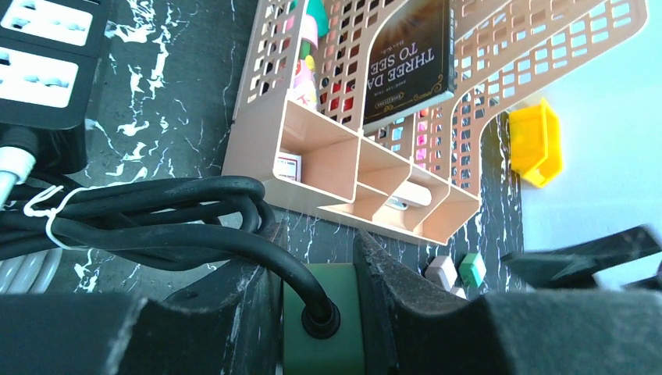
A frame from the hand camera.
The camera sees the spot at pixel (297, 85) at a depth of 31.7 centimetres.
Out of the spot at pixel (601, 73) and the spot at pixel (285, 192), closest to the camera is the spot at pixel (285, 192).
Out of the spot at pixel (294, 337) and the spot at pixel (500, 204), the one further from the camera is the spot at pixel (500, 204).
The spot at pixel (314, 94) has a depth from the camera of 32.8 centimetres.
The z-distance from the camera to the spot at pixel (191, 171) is 28.8 centimetres.
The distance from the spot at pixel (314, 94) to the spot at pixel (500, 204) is 56.8 centimetres.
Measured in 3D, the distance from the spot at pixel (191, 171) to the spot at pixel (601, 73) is 78.7 centimetres.
